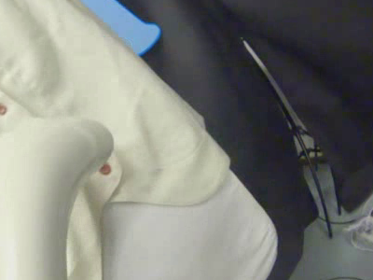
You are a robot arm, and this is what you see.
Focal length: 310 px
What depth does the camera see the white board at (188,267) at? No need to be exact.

Close to 35 centimeters.

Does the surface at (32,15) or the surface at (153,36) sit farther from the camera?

The surface at (153,36), by depth.

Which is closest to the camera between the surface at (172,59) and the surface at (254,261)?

The surface at (254,261), I think.

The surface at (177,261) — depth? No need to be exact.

The depth is 35 centimeters.

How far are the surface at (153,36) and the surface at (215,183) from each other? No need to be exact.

It's about 57 centimeters.

